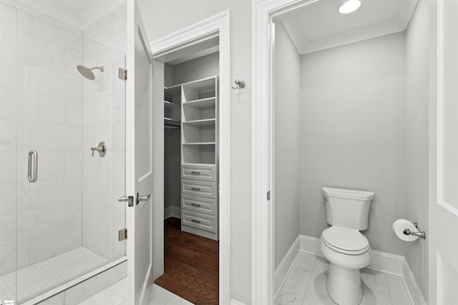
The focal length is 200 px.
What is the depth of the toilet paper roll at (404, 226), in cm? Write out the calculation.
Endpoints: (393, 230), (418, 230)
Physical size: about 17.4 cm
Apparent size = 418 - 393 = 25 px
Depth = focal length * physical size / apparent size = 200 * 17.4 / 25 = 139.2 cm
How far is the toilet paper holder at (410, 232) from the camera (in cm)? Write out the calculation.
Endpoints: (403, 230), (426, 236)
Physical size: about 15.4 cm
Apparent size = sqrt((426 - 403)^2 + (236 - 230)^2) = 24 px
Depth = focal length * physical size / apparent size = 200 * 15.4 / 24 = 128.3 cm
